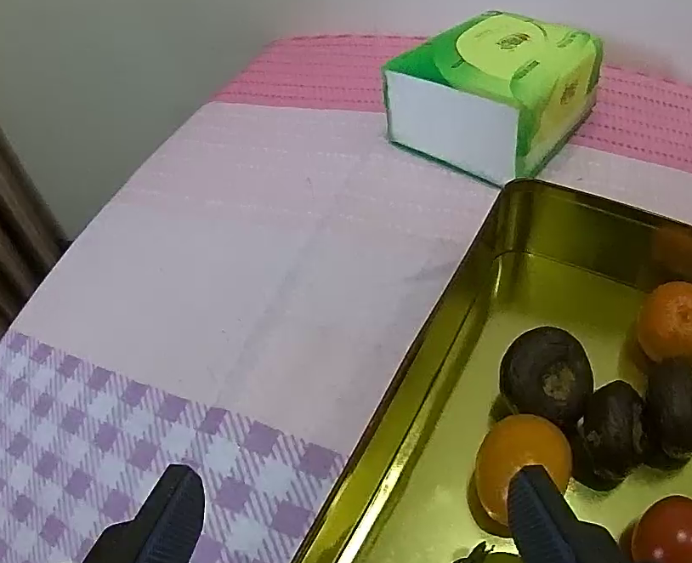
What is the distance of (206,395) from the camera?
0.232 meters

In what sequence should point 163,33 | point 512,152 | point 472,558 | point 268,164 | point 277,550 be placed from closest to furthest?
point 472,558 < point 277,550 < point 512,152 < point 268,164 < point 163,33

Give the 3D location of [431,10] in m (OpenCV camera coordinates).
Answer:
(0.078, -0.257, 0.443)

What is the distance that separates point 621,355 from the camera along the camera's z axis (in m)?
0.213

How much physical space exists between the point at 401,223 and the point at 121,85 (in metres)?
0.563

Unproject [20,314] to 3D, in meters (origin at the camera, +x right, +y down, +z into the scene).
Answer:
(-0.210, 0.016, 0.291)

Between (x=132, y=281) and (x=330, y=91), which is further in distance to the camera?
(x=330, y=91)

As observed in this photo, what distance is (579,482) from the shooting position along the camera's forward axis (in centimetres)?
17.9

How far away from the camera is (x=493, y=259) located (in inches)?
9.41

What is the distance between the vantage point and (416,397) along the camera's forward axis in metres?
0.191

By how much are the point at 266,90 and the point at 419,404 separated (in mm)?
327

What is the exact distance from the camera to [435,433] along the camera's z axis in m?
0.203

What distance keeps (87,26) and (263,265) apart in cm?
55.1

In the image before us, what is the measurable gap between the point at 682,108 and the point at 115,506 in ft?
1.549

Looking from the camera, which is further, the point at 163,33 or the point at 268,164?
the point at 163,33

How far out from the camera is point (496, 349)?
226 millimetres

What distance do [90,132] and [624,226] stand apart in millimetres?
801

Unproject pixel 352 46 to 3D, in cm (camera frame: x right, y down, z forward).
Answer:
(0.5, -22.6, 46.7)

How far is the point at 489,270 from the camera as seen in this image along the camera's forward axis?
0.239 meters

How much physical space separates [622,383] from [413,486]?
90 millimetres

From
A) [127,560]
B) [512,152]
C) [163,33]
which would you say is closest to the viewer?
[127,560]

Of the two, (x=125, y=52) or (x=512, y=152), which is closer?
(x=512, y=152)

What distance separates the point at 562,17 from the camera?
394 millimetres
